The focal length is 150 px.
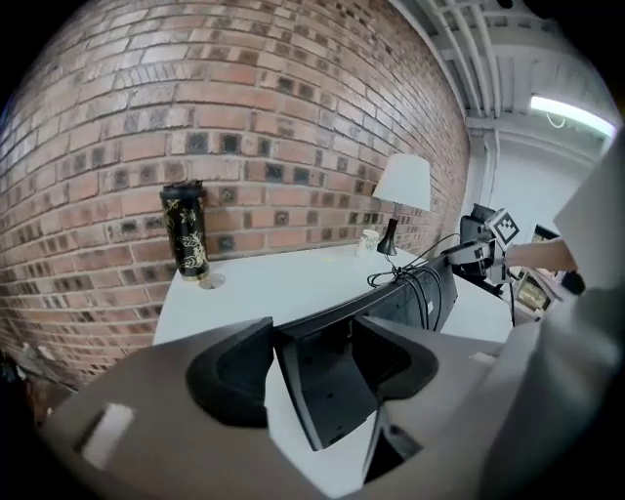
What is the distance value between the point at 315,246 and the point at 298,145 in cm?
32.0

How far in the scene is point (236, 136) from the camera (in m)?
0.269

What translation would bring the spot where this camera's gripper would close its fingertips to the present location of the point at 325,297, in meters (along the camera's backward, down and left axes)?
(-0.173, 0.046, -0.019)

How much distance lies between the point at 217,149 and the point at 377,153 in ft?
1.792

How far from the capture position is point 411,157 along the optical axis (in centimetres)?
37.9

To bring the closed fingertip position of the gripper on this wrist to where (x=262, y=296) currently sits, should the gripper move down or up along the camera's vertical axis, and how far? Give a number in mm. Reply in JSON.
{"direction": "down", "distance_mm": 40}

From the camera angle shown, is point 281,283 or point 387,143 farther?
point 387,143

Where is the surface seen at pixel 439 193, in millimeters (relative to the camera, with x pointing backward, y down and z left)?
(-1013, -473, -1127)

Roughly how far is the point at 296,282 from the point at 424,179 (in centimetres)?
51.3

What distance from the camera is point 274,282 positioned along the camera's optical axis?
308 mm

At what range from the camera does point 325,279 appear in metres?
0.341

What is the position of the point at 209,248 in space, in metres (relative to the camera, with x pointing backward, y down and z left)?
(-0.333, 0.003, 0.262)

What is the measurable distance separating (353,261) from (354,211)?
206 mm

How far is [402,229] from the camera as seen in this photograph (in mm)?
811

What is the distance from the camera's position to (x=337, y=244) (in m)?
0.560

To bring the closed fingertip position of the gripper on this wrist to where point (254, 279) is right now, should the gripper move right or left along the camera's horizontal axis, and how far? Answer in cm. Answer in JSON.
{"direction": "left", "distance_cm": 13.4}

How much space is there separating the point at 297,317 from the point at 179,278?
0.276 meters

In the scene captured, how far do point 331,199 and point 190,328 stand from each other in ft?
1.575

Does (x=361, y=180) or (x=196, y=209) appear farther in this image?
(x=361, y=180)

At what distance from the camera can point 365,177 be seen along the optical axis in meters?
0.509

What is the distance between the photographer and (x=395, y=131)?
0.496 m

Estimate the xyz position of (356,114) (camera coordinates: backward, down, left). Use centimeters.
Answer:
(-38.7, -45.1, -15.3)

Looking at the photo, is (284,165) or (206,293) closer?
(206,293)

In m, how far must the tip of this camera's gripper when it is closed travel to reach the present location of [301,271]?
0.253

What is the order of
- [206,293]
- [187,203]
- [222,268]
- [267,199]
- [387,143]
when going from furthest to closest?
[387,143] > [267,199] > [222,268] > [206,293] > [187,203]

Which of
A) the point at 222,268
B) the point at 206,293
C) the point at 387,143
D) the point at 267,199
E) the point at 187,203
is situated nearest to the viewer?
the point at 187,203

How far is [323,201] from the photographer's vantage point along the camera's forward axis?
45.8 cm
